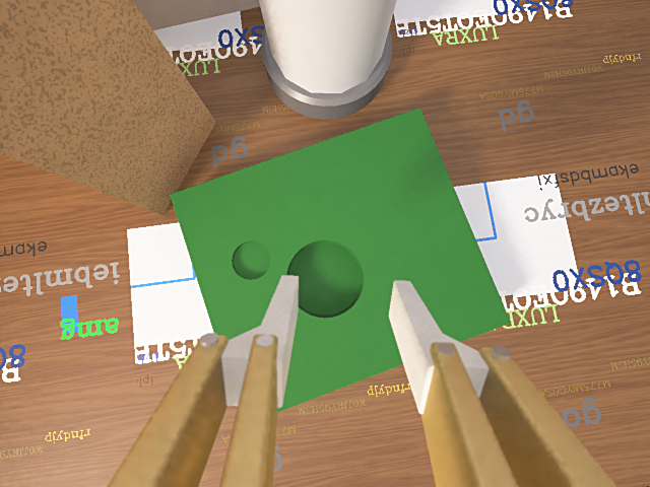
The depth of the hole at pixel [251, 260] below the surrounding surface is 0.4 cm.
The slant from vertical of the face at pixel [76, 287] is 90 degrees.
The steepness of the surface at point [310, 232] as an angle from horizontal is 0 degrees.
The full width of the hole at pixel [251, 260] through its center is 2.4 cm.
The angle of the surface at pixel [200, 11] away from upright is 0 degrees.
